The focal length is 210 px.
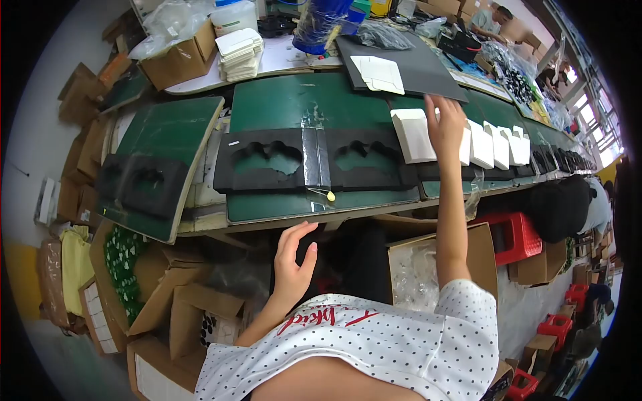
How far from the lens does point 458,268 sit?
290 mm

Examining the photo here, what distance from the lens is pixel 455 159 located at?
0.27 metres

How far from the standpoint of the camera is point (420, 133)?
0.35 meters

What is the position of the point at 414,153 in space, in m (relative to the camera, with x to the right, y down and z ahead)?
(0.188, -0.106, 0.351)

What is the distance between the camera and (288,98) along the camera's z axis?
43.8 centimetres

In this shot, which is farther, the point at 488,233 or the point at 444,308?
the point at 488,233

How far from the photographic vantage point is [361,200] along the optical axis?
1.262 feet

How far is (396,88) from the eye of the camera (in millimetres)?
433

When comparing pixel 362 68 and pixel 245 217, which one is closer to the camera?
pixel 245 217

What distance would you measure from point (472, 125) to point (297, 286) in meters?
0.53

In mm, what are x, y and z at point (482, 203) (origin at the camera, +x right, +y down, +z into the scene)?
(752, -24, 699)

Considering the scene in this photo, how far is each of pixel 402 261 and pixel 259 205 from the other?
87.3 centimetres

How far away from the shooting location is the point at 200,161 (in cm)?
50.4

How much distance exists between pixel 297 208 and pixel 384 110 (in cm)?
33.0

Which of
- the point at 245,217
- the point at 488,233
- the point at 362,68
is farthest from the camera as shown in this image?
the point at 488,233

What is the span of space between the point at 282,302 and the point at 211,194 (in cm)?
34.7

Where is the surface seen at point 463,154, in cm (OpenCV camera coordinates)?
(33.9, -12.5, 36.8)

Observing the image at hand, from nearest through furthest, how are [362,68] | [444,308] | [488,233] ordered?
[444,308] < [362,68] < [488,233]

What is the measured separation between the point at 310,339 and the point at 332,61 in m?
0.67

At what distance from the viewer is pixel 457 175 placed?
0.28 metres

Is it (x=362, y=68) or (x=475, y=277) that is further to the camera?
(x=475, y=277)

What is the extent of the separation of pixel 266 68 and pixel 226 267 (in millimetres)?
992

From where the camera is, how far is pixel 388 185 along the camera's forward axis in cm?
36.3
